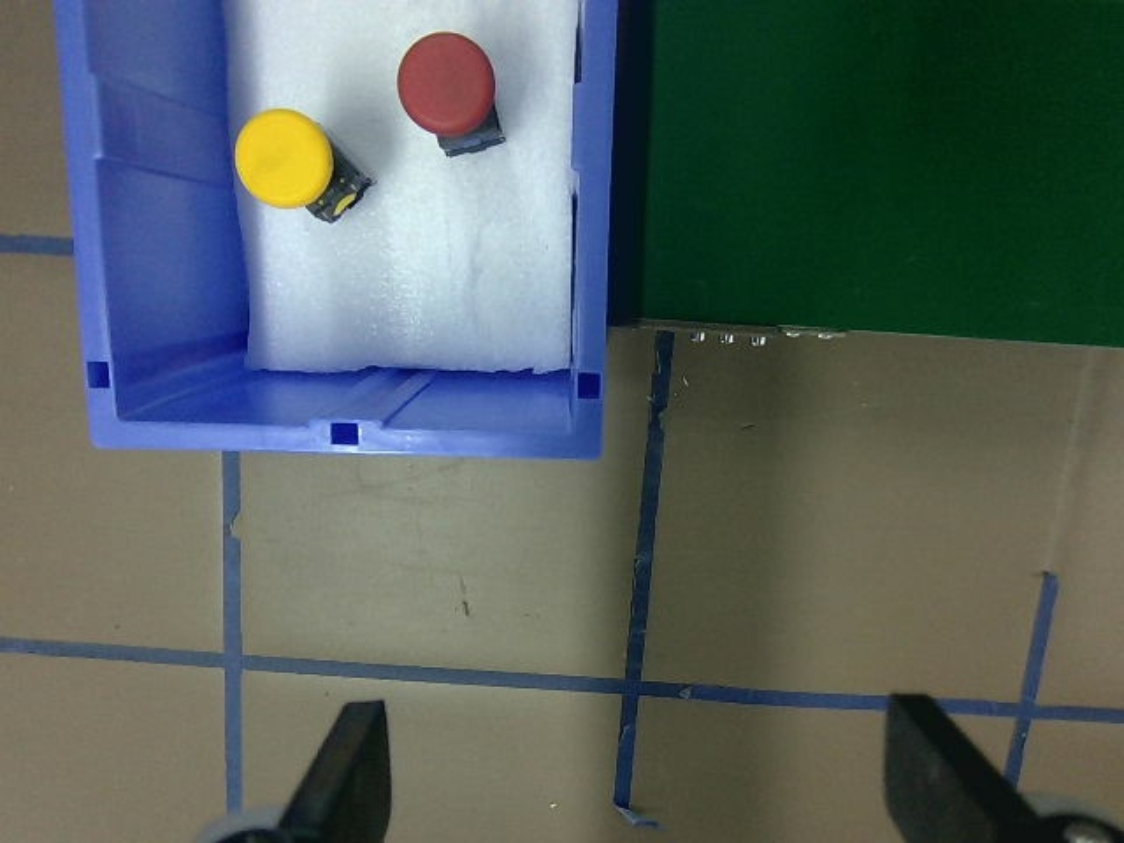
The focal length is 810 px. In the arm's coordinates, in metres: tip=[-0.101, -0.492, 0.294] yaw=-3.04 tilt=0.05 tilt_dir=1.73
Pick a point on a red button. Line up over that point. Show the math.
Red button: pixel (443, 83)
Going straight down, the gripper lands at: (590, 438)
Offset right in the image ~ -0.058 m
Offset up in the image ~ 0.165 m
Image right, in the arm's axes = (cos(yaw), sin(yaw)) = (cos(-3.04), sin(-3.04)) = (-0.995, -0.101)
Image up, in the arm's axes = (-sin(yaw), cos(yaw)) = (0.101, -0.995)
Move = offset right * image right + offset up * image up = -0.058 * (-0.995, -0.101) + 0.165 * (0.101, -0.995) = (0.074, -0.158) m
Target = tip + move = (-0.101, -0.492) + (0.074, -0.158) = (-0.027, -0.650) m
Distance to move = sqrt(0.074**2 + (-0.158)**2) = 0.174 m
Lined up before moving (within 0.02 m)? 0.174 >= 0.02, so no
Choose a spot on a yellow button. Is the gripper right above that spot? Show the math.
Yellow button: pixel (283, 157)
Going straight down, the gripper lands at: (590, 438)
Offset right in the image ~ -0.124 m
Offset up in the image ~ 0.138 m
Image right, in the arm's axes = (cos(yaw), sin(yaw)) = (cos(-3.04), sin(-3.04)) = (-0.995, -0.101)
Image up, in the arm's axes = (-sin(yaw), cos(yaw)) = (0.101, -0.995)
Move = offset right * image right + offset up * image up = -0.124 * (-0.995, -0.101) + 0.138 * (0.101, -0.995) = (0.137, -0.125) m
Target = tip + move = (-0.101, -0.492) + (0.137, -0.125) = (0.036, -0.617) m
Distance to move = sqrt(0.137**2 + (-0.125)**2) = 0.185 m
Lined up (within 0.02 m)? 0.185 >= 0.02, so no
